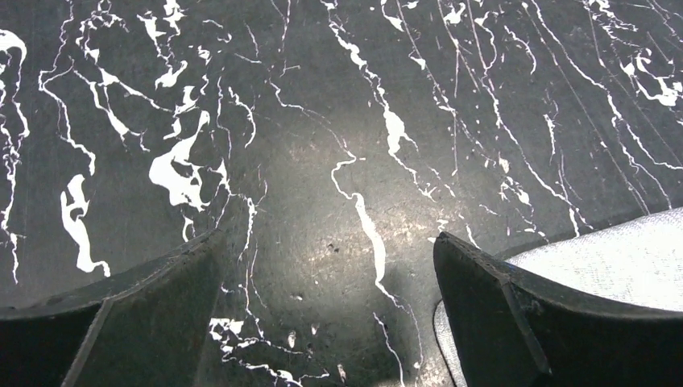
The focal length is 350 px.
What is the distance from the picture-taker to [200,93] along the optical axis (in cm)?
20.4

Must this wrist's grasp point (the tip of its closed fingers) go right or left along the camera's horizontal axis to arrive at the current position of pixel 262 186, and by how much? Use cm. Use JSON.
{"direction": "left", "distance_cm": 3.7}

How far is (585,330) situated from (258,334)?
141 mm

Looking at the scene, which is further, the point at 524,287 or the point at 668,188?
the point at 668,188

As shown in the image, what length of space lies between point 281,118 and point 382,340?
13.2cm

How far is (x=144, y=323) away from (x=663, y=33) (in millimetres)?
357

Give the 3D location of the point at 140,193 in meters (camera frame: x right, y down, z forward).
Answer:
(-0.103, -0.002, 0.184)

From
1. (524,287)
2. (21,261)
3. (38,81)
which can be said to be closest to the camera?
(524,287)

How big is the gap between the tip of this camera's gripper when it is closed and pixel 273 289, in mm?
48

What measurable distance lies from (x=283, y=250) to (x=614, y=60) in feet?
0.842

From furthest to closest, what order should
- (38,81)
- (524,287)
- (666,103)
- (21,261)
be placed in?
(666,103) → (38,81) → (21,261) → (524,287)

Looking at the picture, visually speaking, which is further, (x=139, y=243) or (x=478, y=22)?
(x=478, y=22)

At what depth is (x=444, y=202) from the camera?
0.196 m

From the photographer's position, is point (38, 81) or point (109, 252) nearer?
point (109, 252)

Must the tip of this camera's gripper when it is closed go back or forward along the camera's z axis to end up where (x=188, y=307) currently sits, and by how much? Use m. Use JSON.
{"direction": "back", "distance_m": 0.038}

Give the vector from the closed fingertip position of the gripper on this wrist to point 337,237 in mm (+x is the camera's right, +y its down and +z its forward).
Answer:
(3, 4, 35)

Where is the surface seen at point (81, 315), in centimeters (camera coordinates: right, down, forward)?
(-4.8, 2.2, 6.5)

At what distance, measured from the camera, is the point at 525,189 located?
202mm

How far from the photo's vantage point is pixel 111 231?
177 millimetres

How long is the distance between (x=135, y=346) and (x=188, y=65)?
0.575 ft

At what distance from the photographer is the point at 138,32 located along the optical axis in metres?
0.213

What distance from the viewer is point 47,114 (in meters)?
0.192

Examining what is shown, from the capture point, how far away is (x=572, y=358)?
64 mm

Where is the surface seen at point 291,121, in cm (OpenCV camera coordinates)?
(-2.6, -4.4, 20.3)

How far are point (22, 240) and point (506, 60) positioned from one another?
0.975ft

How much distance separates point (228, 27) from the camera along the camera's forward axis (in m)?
0.219

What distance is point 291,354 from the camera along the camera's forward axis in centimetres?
16.6
